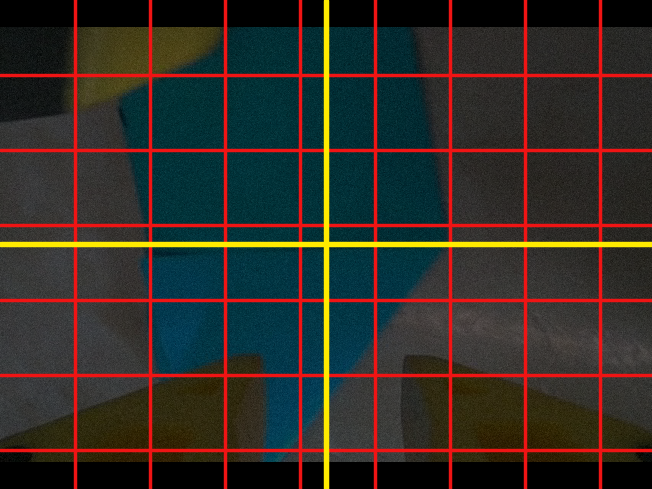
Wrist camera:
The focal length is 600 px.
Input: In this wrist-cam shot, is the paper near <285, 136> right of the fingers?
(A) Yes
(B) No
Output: (B)
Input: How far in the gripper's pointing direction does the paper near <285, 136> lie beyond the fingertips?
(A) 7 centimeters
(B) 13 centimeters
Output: (A)
